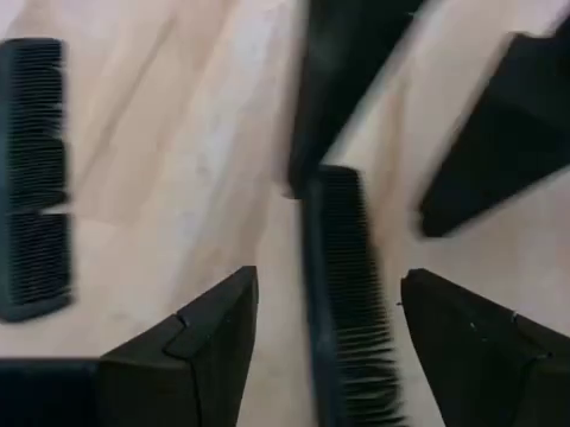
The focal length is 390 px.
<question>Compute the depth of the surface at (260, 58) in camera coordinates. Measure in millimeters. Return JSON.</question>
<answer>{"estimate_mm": 183}</answer>
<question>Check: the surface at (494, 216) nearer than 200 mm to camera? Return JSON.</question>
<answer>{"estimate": true}</answer>
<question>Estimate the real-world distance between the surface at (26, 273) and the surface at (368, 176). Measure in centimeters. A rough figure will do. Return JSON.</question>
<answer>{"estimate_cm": 13}</answer>
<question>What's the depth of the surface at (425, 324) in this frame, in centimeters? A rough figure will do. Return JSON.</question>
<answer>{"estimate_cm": 9}</answer>
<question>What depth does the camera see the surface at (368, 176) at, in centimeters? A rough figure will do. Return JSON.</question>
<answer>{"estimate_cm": 16}</answer>
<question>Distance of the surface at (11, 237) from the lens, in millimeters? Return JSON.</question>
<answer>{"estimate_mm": 141}</answer>
